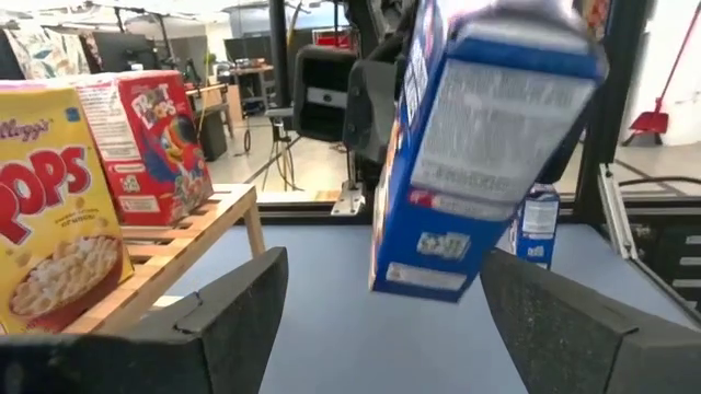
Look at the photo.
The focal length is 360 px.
<question>Let me know the depth of the red broom at (651,123). [inches] No need to be exact.</question>
<answer>132 inches.</answer>
<question>what is distance of the spot at pixel (495,62) to the camera
[inches] No need to be exact.</question>
<answer>3 inches.</answer>
<question>how far is the red broom at (651,123) from the spot at pixel (297,222) in real life
[inches] No need to be exact.</question>
<answer>160 inches.</answer>
<question>What distance separates the spot at pixel (585,368) from the spot at pixel (193,354) in inches? No need to be exact.</question>
<answer>3 inches.</answer>
<question>Distance of the spot at pixel (423,334) relative to the spot at pixel (565,364) in inches? No need to be exact.</question>
<answer>14 inches.</answer>
<question>Estimate how far from the lens the spot at pixel (565,364) is. [inches] No need to be exact.</question>
<answer>3 inches.</answer>
<question>The spot at pixel (423,334) is it farther from camera than the spot at pixel (297,222)? (yes/no)</question>
<answer>No.</answer>
